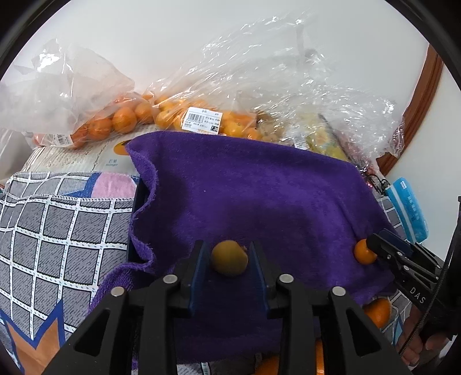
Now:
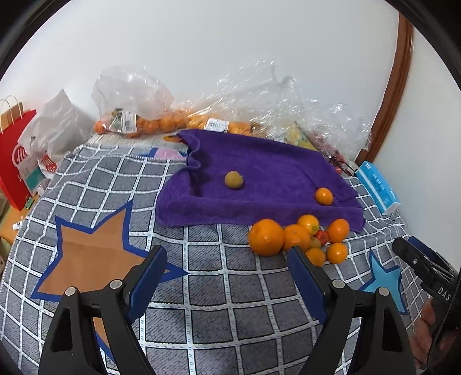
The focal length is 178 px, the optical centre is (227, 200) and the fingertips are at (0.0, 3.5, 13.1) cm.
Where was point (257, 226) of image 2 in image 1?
out of view
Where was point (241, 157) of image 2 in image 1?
[243, 183]
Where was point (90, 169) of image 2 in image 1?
[12, 229]
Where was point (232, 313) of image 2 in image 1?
out of view
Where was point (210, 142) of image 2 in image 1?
[187, 157]
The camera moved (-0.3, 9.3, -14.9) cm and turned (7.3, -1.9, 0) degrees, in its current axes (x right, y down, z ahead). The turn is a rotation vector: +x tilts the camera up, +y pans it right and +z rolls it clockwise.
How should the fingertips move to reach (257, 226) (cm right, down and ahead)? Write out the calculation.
In image 1: out of view, so can't triangulate
Estimated depth: about 19.7 cm
Right of the camera = (x - centre x) * depth / focal length = (257 - 227) * 19.7 / 178 = 3.3 cm
Down from the camera = (y - centre y) * depth / focal length = (226 - 200) * 19.7 / 178 = 2.9 cm
Offset = (right, down, depth) - fingertips = (3.3, 2.9, 19.7) - (0.0, 3.5, 13.1) = (3.3, -0.6, 6.6) cm
If I closed now, would that point be between the fingertips? no
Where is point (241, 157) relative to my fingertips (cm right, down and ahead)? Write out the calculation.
In image 1: (243, 183)
Lens distortion: small
Corrected for the turn = (243, 183) rotated by (-7.3, 1.9, 0) degrees = (249, 206)
Parallax in y = 206 - 157 = 49 px
Pixels from centre = 206 - 200 = 6 px
Depth = (focal length * move down - pixels from centre * move ahead) / parallax = (178 * 9.3 - 6 * (-14.9)) / 49 = (1655.4 - (-89.4)) / 49 = 1744.8 / 49 = 35.6 cm
Right of the camera = (x - centre x) * depth / focal length = (241 - 227) * 35.6 / 178 = 2.8 cm
Down from the camera = (y - centre y) * depth / focal length = (157 - 200) * 35.6 / 178 = -8.6 cm
Offset = (right, down, depth) - fingertips = (2.8, -8.6, 35.6) - (0.0, 3.5, 13.1) = (2.8, -12.1, 22.5) cm
If I closed now, would that point be between the fingertips? no
